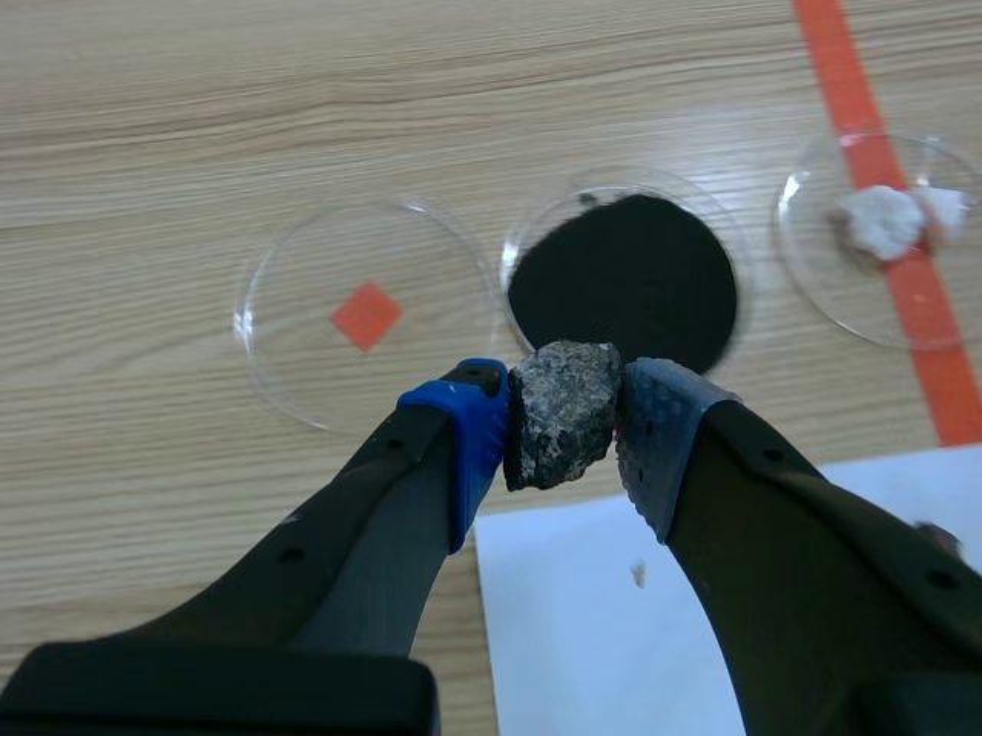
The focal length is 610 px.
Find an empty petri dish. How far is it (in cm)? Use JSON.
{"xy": [370, 315], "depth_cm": 21.5}
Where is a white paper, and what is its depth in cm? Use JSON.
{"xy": [614, 615], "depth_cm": 18.8}
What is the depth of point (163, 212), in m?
0.23
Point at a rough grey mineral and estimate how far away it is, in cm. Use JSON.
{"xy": [566, 396], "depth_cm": 13.1}
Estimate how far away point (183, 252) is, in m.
0.22
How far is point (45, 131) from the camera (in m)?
0.24
